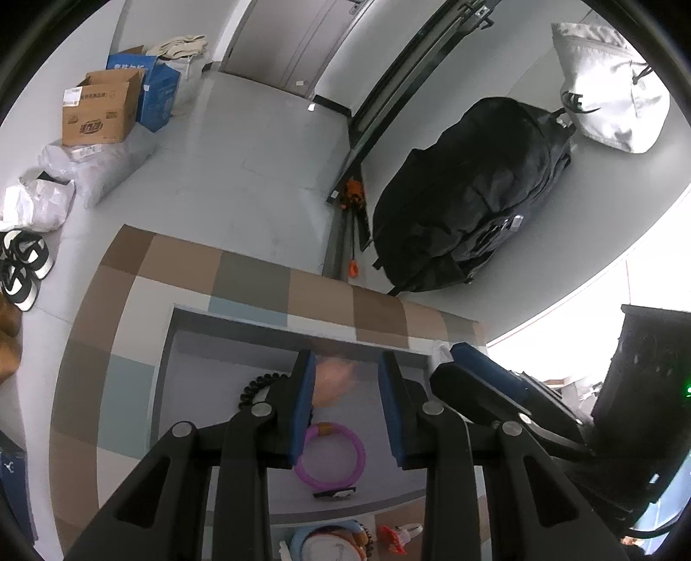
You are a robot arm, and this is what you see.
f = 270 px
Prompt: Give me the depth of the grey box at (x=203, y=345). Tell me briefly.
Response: Close to 13.9 cm.

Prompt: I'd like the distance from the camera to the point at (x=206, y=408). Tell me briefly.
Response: About 13.8 cm.

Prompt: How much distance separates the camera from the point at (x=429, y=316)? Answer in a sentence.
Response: I'd estimate 29.8 cm.

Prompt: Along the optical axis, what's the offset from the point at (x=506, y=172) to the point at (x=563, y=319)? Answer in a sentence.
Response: That's about 6.8 cm.

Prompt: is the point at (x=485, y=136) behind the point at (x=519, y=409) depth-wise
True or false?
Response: true

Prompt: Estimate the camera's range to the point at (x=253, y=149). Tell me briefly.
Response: Looks like 103.0 cm.

